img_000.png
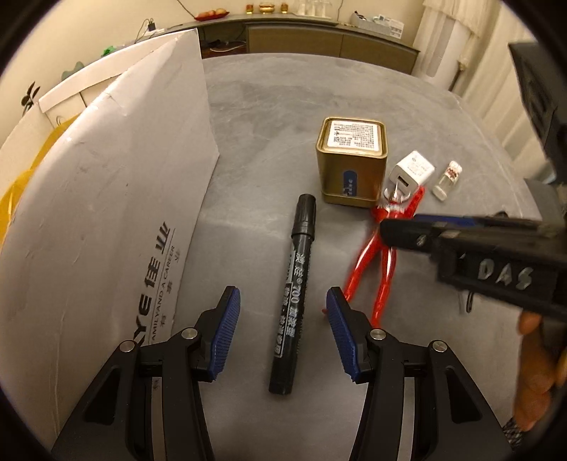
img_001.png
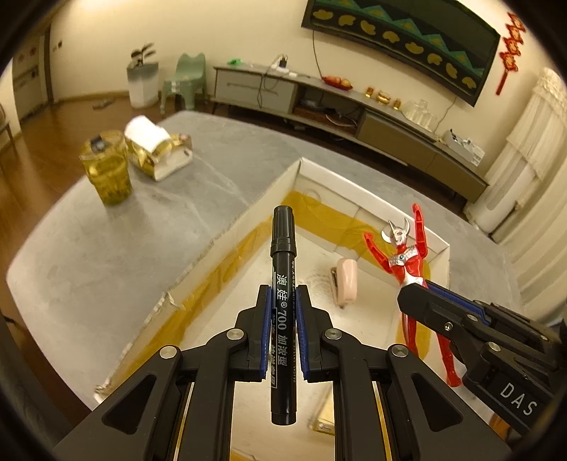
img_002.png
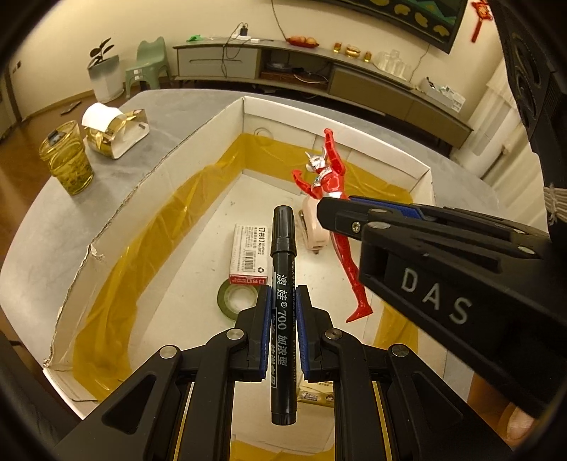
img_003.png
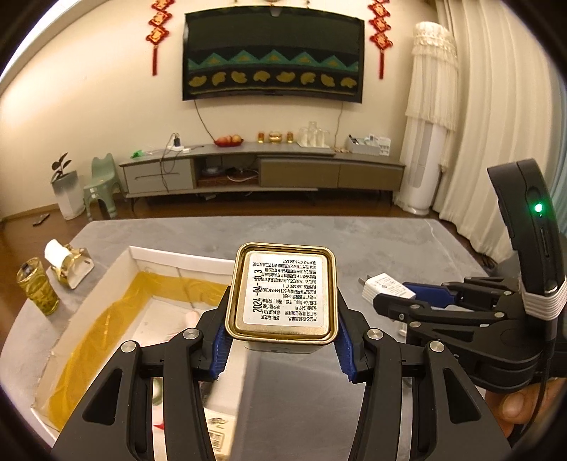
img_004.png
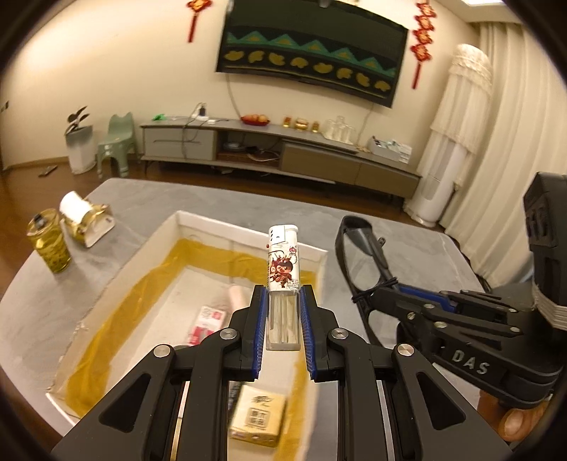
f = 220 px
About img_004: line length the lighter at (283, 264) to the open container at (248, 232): 162 mm
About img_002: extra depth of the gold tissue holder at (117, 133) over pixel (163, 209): 114 mm
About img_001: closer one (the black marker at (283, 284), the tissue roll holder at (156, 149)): The black marker
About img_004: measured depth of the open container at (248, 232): 286 mm
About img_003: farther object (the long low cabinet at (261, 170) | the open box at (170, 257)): The long low cabinet
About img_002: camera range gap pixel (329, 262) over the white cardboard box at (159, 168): 115 mm
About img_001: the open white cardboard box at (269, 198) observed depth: 214 mm
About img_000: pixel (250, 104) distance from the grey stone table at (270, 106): 25 mm
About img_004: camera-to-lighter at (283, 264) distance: 131 mm
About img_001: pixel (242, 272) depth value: 261 mm
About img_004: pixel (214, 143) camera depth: 1409 mm
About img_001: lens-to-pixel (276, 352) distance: 102 mm
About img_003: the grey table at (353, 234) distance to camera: 556 mm
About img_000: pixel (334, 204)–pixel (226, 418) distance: 175 mm
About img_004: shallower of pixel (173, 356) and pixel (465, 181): Pixel (173, 356)
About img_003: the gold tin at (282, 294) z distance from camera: 91 mm
